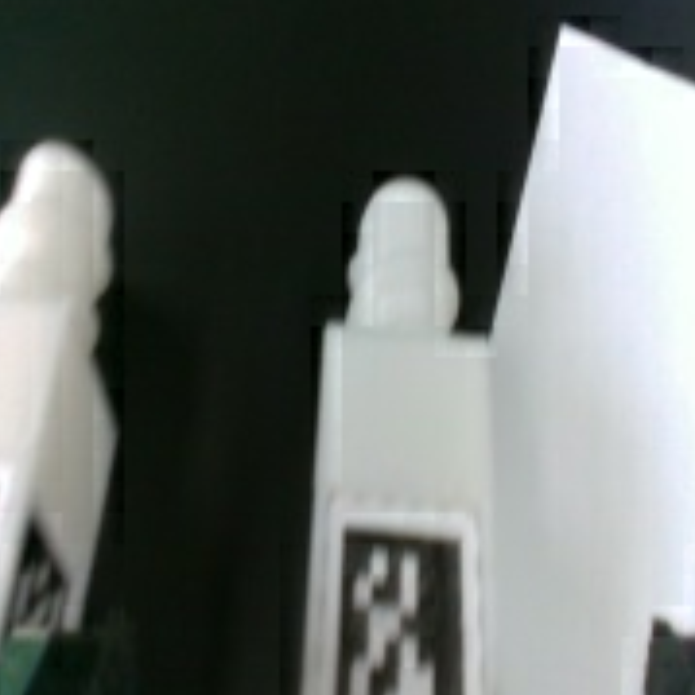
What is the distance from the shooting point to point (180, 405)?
0.143 m

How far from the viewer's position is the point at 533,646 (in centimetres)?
12.6

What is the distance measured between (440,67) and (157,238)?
85 mm

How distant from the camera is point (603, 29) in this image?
0.185 m

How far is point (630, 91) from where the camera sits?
0.177 meters

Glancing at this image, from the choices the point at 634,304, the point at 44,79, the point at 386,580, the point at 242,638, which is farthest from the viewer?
the point at 44,79

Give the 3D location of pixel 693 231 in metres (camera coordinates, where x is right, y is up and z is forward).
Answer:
(0.090, 0.017, 0.161)

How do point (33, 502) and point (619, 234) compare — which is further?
point (619, 234)

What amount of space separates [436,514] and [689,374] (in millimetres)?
81

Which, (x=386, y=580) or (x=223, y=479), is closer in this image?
(x=386, y=580)

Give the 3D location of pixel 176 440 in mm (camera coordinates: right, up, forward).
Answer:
(-39, -12, 140)

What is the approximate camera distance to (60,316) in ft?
0.377

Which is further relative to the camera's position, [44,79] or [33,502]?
[44,79]

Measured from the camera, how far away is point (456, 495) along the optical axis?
0.339 feet

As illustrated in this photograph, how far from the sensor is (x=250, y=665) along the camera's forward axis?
0.124 meters

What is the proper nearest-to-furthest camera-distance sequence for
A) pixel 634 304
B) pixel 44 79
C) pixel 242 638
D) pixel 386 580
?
1. pixel 386 580
2. pixel 242 638
3. pixel 634 304
4. pixel 44 79

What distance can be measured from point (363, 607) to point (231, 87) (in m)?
0.110

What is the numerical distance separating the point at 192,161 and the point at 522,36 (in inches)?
3.90

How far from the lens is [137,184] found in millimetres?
165

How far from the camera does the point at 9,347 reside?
0.370 feet

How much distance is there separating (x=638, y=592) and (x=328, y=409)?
0.071 meters

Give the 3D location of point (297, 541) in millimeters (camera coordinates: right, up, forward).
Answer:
(-11, -24, 133)

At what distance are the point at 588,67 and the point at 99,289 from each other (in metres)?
0.139
